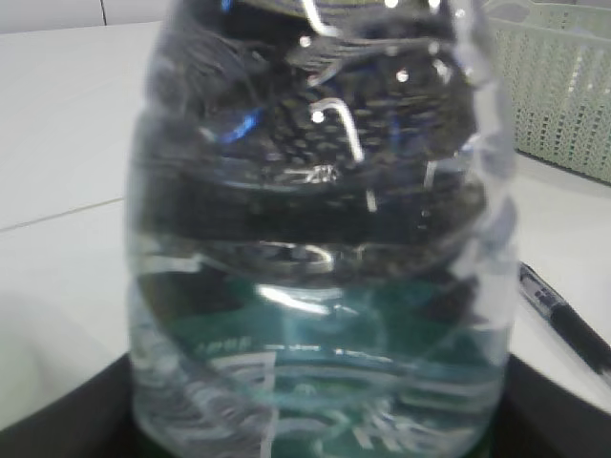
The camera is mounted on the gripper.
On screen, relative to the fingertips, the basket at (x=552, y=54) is higher.
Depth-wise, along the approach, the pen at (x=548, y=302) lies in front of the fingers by 8.4cm.
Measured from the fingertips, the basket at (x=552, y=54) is 29.1cm away.
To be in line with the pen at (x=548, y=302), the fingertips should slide 10.6cm right.
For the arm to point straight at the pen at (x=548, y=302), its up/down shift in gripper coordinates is 4.2cm down.
